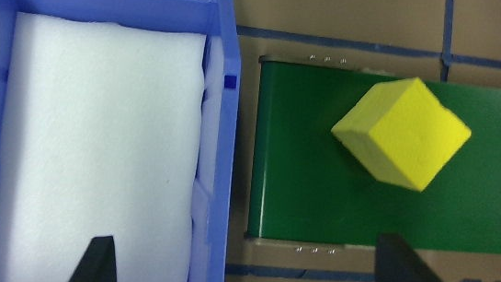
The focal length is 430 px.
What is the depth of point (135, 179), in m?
0.372
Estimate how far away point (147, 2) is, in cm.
36.2
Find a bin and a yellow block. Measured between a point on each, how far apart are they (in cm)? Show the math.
Bin: pixel (225, 174), depth ≈ 27.8 cm
Yellow block: pixel (403, 133), depth ≈ 30.7 cm
Gap in the image plane ≈ 13.1 cm
Depth gap = 30.7 - 27.8 = 2.9 cm
Distance = √(gap in the image plane² + depth gap²) = √(13.1² + 2.9²) = 13.4 cm
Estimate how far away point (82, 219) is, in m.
0.363
